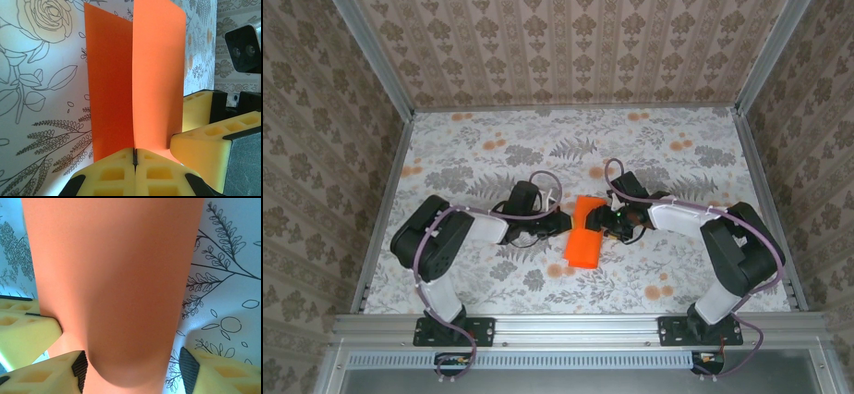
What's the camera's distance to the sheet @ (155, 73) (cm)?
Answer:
10.5
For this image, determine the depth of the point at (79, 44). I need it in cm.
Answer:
9.1
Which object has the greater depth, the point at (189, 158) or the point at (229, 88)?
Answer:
point at (229, 88)
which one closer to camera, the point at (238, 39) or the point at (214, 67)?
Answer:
point at (238, 39)
